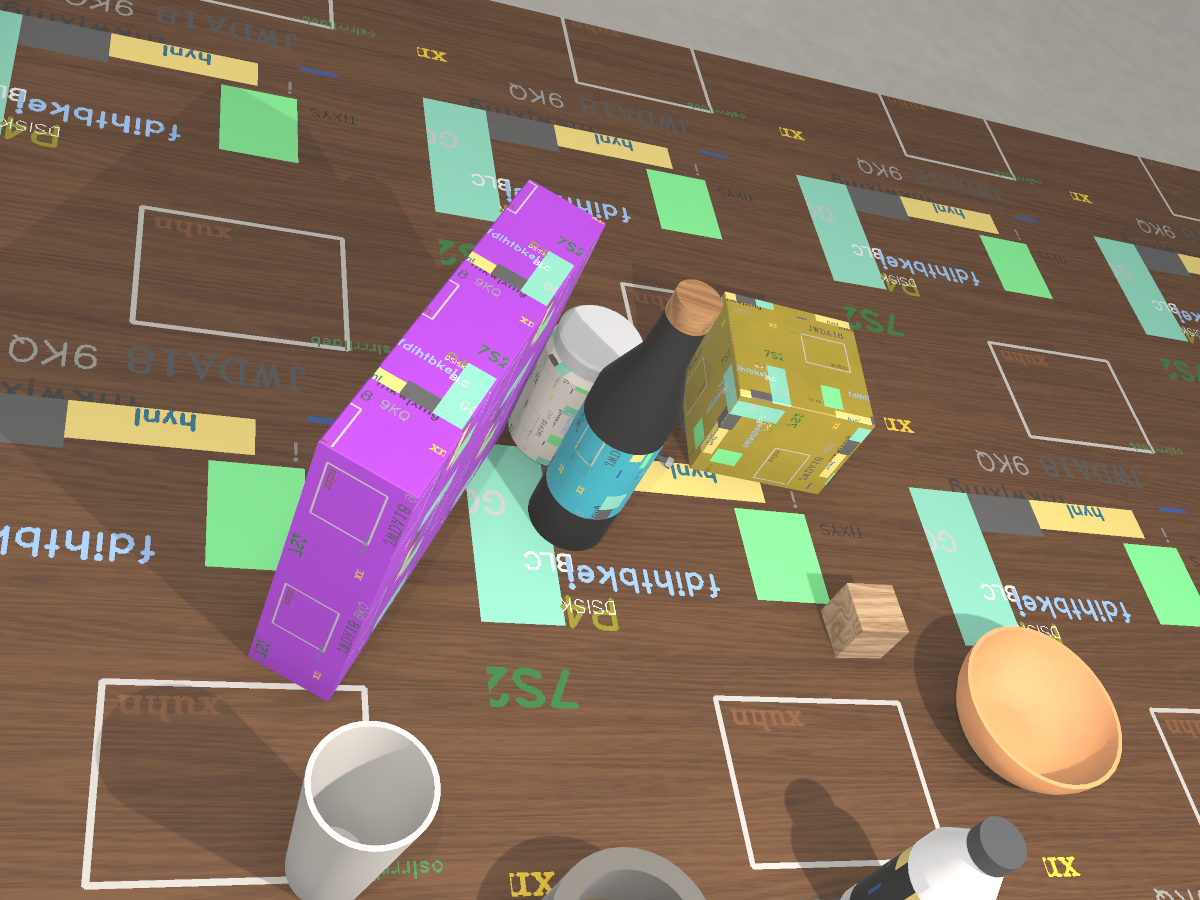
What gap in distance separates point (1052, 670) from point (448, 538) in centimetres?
46.4

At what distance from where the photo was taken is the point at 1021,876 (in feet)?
2.85

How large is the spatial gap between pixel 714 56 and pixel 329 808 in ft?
3.17

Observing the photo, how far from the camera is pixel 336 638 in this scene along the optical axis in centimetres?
71.2

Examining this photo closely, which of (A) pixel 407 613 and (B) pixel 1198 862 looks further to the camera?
(B) pixel 1198 862

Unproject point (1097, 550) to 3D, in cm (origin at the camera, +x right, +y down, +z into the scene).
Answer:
(43.4, 8.8, 110.9)

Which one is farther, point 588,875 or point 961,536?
point 961,536

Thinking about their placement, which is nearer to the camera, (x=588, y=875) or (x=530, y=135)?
(x=588, y=875)

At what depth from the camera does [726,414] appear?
0.94m

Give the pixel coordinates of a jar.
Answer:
(567,376)

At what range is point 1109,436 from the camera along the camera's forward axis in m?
1.22

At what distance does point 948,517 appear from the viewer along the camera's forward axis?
106.4cm

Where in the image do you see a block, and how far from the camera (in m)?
(864, 621), 0.904 m

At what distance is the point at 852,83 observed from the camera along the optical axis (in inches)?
132.31

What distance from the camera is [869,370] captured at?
3.759ft

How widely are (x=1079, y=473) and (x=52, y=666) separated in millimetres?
880

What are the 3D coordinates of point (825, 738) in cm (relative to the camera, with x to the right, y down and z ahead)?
(15.6, 20.0, 88.0)

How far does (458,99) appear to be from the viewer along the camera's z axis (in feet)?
3.83

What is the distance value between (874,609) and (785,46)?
272.1 cm
